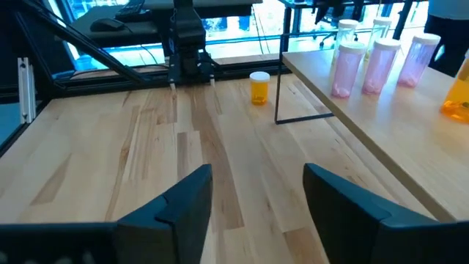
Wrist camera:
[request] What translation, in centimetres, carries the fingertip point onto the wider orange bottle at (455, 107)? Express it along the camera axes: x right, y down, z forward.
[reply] (21.5, -4.5, 13.7)
